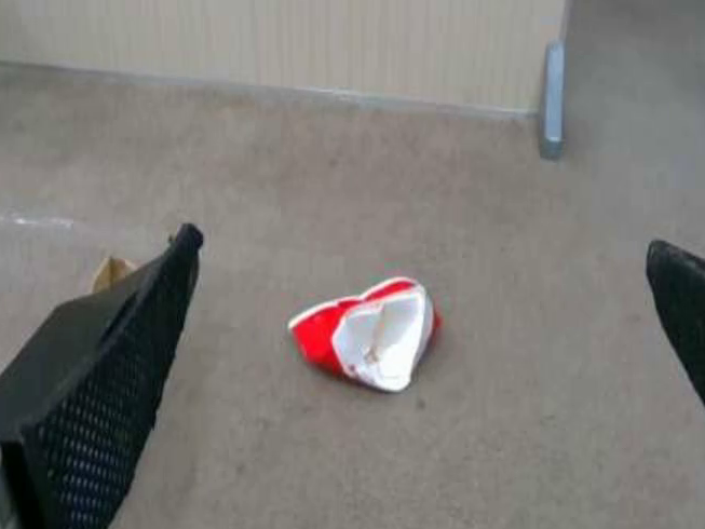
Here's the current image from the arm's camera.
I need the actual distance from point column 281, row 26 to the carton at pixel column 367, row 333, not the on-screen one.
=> 64.6 cm
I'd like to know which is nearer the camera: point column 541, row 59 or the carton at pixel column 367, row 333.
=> The carton at pixel column 367, row 333
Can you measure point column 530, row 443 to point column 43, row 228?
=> 66.8 cm
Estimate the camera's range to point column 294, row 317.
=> 63.3 cm
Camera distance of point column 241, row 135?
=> 95.6 cm
